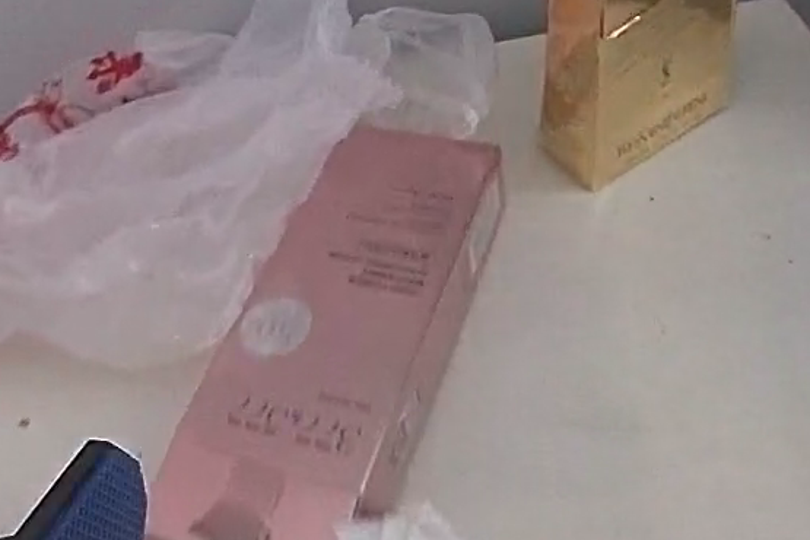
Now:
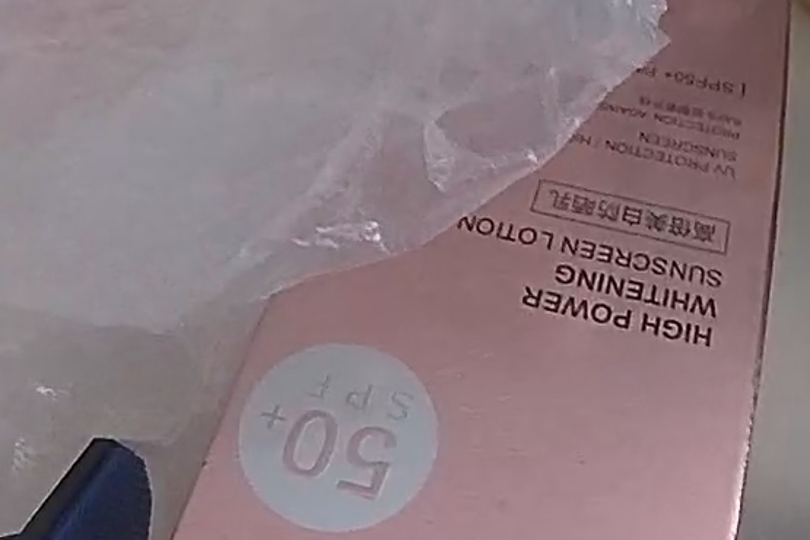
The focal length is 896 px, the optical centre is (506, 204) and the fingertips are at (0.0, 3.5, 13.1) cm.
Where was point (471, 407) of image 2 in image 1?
[327, 319]
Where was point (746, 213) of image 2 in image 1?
[444, 247]
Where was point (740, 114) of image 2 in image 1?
[450, 208]
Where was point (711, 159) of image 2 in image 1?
[440, 231]
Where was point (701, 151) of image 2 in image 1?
[436, 228]
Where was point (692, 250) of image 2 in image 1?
[417, 262]
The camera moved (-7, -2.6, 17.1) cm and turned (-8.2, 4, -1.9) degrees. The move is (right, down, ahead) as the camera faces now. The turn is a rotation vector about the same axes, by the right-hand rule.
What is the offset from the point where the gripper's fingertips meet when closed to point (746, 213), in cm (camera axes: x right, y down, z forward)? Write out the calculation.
Match in image 1: (444, 247)
Lens distortion: small
With the camera's turn undone = (444, 247) rotated by (8.2, -4, 1.9) degrees = (381, 115)
Disparity in x = 381 − 746 = -365 px
Pixels from centre = 381 − 506 = -125 px
Depth = (focal length × move right − pixels from centre × move ahead) / disparity = (896 × (-7) − (-125) × 17.1) / (-365) = (-6272 − (-2137.5)) / (-365) = -4134.5 / (-365) = 11.3 cm
Right of the camera = (x − centre x) × depth / focal length = (746 − 506) × 11.3 / 896 = 3.0 cm
Down from the camera = (y − centre y) × depth / focal length = (213 − 204) × 11.3 / 896 = 0.1 cm
Offset = (right, down, depth) − fingertips = (3.0, 0.1, 11.3) − (0.0, 3.5, 13.1) = (3.0, -3.4, -1.8) cm
Between the fingers? no
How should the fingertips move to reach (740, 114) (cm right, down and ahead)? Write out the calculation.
Match in image 1: (450, 208)
Lens distortion: small
With the camera's turn undone = (450, 208) rotated by (8.2, -4, 1.9) degrees = (388, 76)
Disparity in x = 388 − 740 = -352 px
Pixels from centre = 388 − 506 = -118 px
Depth = (focal length × move right − pixels from centre × move ahead) / disparity = (896 × (-7) − (-118) × 17.1) / (-352) = (-6272 − (-2017.8)) / (-352) = -4254.2 / (-352) = 12.1 cm
Right of the camera = (x − centre x) × depth / focal length = (740 − 506) × 12.1 / 896 = 3.2 cm
Down from the camera = (y − centre y) × depth / focal length = (114 − 204) × 12.1 / 896 = -1.2 cm
Offset = (right, down, depth) − fingertips = (3.2, -1.2, 12.1) − (0.0, 3.5, 13.1) = (3.2, -4.7, -1.0) cm
Between the fingers? no
